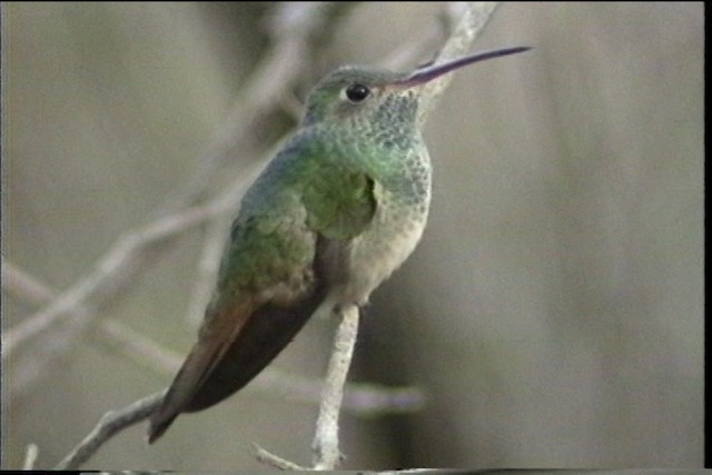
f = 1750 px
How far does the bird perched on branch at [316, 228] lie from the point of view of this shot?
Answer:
Approximately 11.0 inches.
